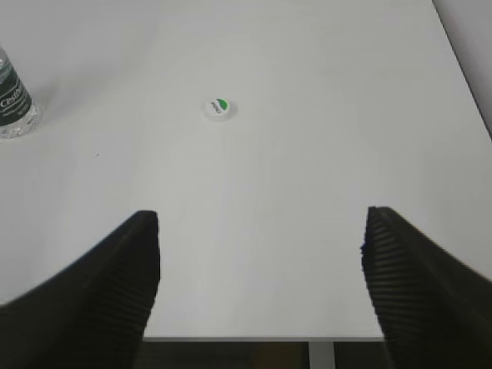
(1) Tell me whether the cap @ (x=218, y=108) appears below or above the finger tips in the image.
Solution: In the image, the cap @ (x=218, y=108) is above the finger tips.
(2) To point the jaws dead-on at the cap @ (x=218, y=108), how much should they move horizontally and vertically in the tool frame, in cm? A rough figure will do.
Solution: The in-plane displacement from the gripper axis to the cap @ (x=218, y=108) amounts to 5 centimetres to the left and 8 centimetres down.
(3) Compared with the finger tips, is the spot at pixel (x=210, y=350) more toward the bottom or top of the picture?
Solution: The spot at pixel (x=210, y=350) is closer to the bottom edge than the finger tips.
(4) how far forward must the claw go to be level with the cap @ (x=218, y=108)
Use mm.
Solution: 376 millimetres from the fingertips.
